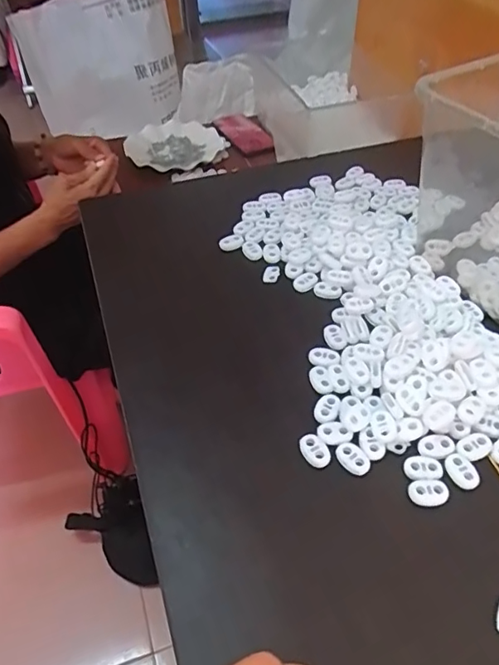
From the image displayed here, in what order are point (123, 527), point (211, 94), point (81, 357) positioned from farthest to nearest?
point (211, 94) > point (123, 527) > point (81, 357)

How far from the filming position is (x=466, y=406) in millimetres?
334

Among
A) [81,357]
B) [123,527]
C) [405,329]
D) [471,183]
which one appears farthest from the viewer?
[123,527]

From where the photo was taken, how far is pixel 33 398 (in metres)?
1.193

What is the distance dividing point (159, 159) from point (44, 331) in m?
0.411

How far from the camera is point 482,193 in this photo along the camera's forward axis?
500 millimetres

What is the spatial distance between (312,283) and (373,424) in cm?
14.5

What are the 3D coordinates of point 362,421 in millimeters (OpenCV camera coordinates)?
(72, 57, 330)

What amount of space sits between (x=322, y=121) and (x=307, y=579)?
28.97 inches

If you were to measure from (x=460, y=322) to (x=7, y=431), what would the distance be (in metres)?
1.111

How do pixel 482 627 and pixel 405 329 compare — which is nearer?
pixel 482 627

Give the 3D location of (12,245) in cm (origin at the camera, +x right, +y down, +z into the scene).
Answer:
(-36.4, -13.3, 79.5)

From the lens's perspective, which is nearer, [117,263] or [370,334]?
[370,334]

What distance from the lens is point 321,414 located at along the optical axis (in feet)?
1.118

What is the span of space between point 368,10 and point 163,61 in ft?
2.306

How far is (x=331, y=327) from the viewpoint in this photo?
1.287 ft

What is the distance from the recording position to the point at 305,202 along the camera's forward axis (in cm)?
50.7

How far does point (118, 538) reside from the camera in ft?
3.367

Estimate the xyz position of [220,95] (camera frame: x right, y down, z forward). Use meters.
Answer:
(-0.072, -0.596, 1.308)

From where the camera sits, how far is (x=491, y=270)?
0.436m

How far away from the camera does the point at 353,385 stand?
1.165 ft

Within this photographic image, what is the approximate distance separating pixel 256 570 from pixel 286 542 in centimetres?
2.2

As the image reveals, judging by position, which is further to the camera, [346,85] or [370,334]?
[346,85]
